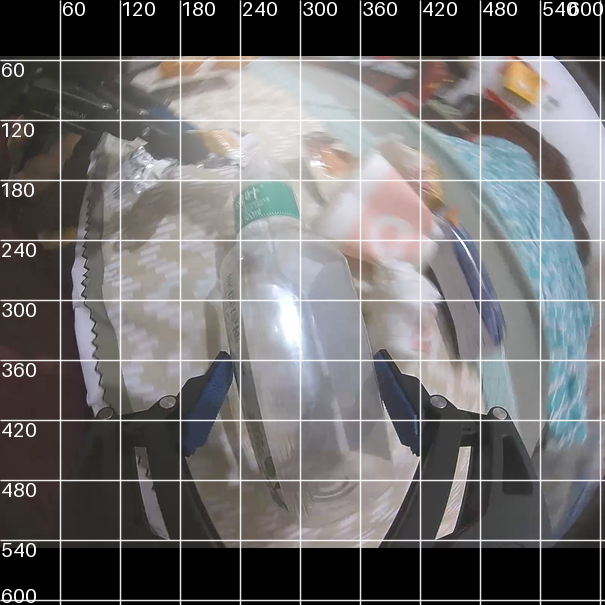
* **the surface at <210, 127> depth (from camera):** 21 centimeters
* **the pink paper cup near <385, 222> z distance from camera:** 16 centimeters
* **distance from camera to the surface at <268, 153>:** 21 centimeters
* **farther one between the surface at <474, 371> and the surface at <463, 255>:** the surface at <474, 371>
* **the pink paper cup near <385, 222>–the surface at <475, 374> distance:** 20 centimeters
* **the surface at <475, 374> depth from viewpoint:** 20 centimeters
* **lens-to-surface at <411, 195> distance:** 16 centimeters
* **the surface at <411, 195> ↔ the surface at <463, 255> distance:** 8 centimeters
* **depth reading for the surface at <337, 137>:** 26 centimeters
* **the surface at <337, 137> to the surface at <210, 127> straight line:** 17 centimeters
